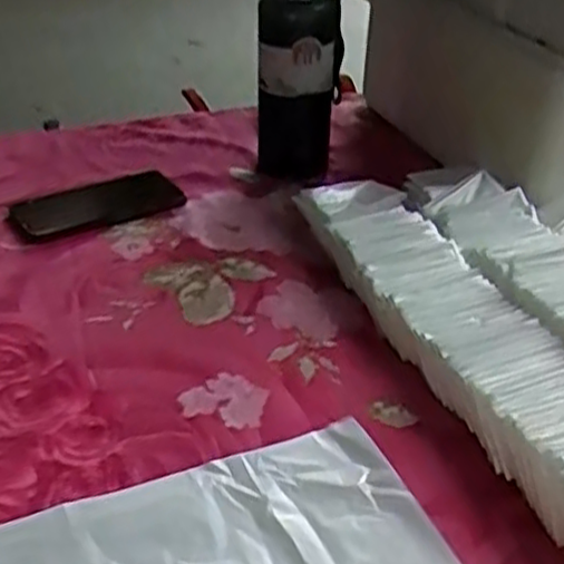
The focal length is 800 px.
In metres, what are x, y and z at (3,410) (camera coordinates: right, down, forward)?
(-0.192, 0.089, 0.551)

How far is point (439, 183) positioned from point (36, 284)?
1.221ft

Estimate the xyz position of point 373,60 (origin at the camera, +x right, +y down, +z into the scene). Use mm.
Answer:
(113, -272, 984)

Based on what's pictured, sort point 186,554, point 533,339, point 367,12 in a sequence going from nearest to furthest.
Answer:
point 186,554
point 533,339
point 367,12

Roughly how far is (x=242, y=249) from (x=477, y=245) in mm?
209

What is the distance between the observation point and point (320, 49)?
75.9 cm

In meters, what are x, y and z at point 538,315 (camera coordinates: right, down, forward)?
(0.190, 0.025, 0.585)

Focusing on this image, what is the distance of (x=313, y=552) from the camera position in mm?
457

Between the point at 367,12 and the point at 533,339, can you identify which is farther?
the point at 367,12

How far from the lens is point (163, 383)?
57.8cm

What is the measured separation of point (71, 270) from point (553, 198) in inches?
17.12

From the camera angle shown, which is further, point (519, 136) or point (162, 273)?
point (519, 136)

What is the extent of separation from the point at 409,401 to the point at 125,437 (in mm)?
201

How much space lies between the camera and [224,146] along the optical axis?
877 mm

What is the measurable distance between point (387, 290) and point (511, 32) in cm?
30.0

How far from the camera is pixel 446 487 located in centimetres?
50.5

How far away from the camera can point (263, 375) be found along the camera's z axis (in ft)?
1.947

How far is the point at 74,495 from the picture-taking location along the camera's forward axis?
490 millimetres

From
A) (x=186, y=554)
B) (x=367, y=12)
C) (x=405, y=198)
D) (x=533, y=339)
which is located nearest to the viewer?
(x=186, y=554)

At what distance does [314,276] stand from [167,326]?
0.453 feet

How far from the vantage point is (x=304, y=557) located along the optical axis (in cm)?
45.2

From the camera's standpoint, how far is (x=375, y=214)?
0.702 metres

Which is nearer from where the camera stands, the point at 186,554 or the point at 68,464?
the point at 186,554
